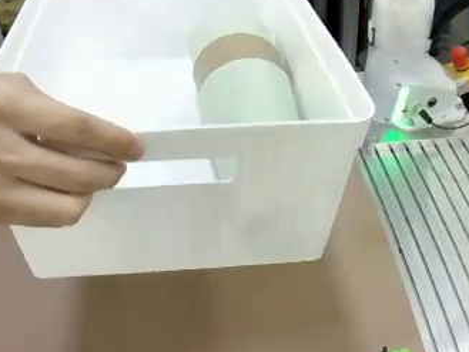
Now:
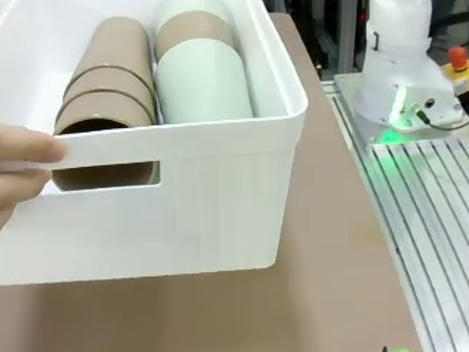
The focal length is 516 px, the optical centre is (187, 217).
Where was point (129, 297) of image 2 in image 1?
[130, 296]
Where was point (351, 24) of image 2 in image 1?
[353, 23]
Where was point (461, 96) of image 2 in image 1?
[463, 95]
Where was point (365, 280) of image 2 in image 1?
[367, 279]
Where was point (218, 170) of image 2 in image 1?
moved
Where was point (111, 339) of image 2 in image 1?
[113, 339]
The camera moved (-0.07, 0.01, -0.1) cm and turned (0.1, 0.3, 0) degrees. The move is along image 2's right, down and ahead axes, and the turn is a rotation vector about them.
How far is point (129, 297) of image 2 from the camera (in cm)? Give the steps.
Same point in image 1: (130, 296)
Lens distortion: small
Without the rotation = (130, 296) rotated by (-0.1, -0.3, 0) degrees = (127, 297)
Shift in x = 127 - 129 = -2 px, too small to triangulate
Depth by eye ~ 55.7 cm
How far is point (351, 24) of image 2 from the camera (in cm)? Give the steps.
Same point in image 1: (353, 23)
Lens distortion: too large to triangulate
Depth by eye ~ 203.5 cm
